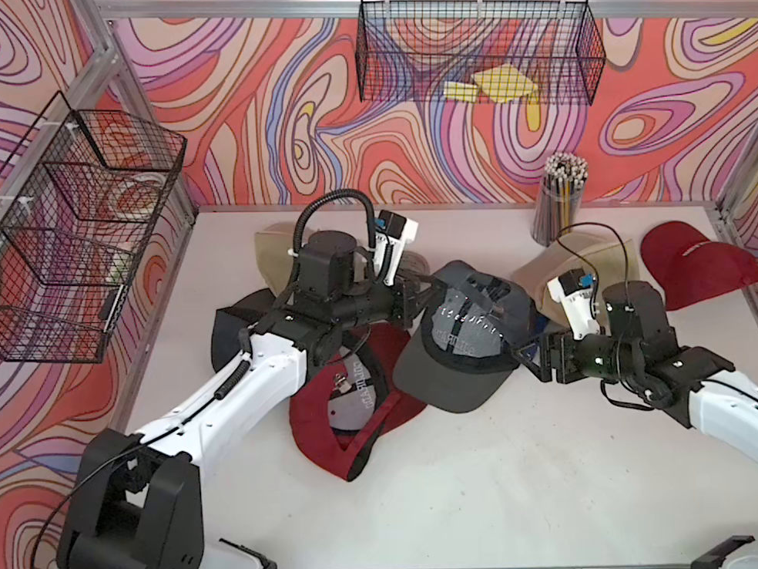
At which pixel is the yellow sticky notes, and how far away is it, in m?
(501, 82), 0.923 m
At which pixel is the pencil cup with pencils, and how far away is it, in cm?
(561, 190), 104.6 cm
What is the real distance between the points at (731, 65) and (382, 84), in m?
0.63
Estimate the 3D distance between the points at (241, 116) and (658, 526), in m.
1.01
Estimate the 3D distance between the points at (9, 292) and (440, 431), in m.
0.63
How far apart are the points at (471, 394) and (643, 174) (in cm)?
63.9
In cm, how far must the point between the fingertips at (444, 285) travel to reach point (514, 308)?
11.0
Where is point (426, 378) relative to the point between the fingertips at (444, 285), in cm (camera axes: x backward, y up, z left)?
-8.8, -15.1, 2.7
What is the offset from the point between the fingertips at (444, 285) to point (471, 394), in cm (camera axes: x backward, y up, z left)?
-11.3, -18.1, -4.6
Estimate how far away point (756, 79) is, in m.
1.04
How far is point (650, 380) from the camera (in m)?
0.63
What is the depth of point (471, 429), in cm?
91.4
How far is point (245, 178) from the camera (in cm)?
120.6
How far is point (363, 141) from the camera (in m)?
1.15
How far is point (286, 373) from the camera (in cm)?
57.4
